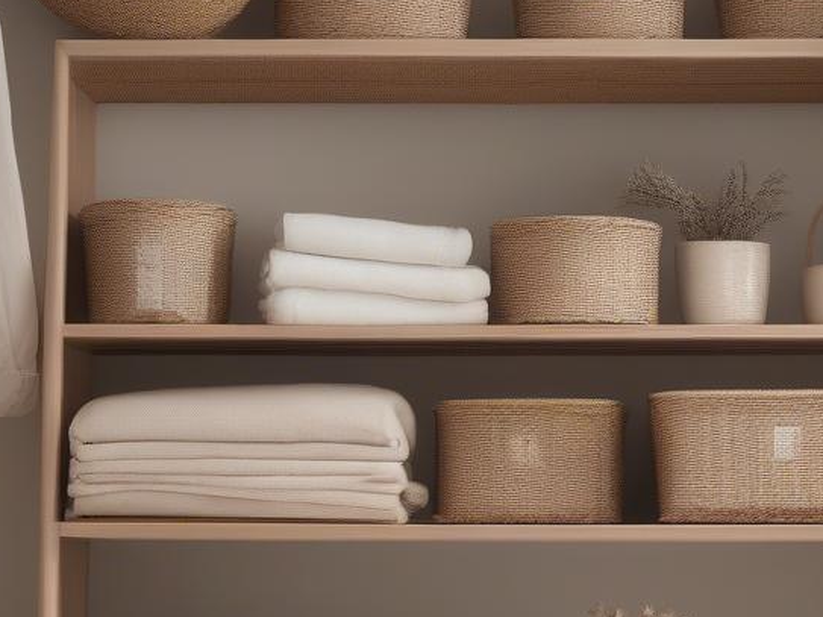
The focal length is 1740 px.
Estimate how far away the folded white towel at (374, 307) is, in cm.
266.0
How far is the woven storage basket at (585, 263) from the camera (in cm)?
266.4
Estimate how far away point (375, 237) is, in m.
2.67
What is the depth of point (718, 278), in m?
2.71
